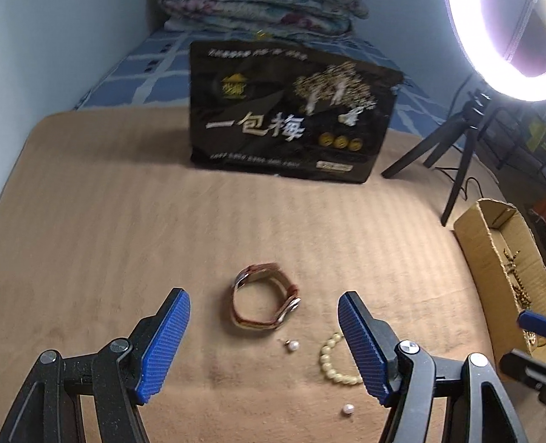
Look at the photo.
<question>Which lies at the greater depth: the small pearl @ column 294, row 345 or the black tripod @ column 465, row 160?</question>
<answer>the black tripod</answer>
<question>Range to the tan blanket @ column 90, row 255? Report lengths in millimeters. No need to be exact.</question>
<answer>around 214 mm</answer>
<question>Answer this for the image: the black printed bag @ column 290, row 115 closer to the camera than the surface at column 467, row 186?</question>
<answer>yep</answer>
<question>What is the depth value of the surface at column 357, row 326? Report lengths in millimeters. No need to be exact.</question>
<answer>around 93 mm</answer>
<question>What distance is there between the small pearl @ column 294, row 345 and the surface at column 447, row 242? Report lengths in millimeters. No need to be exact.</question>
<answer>around 270 mm</answer>
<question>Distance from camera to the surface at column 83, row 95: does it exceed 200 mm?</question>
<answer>yep</answer>
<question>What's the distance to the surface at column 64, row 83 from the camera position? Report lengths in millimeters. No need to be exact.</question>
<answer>around 332 mm</answer>
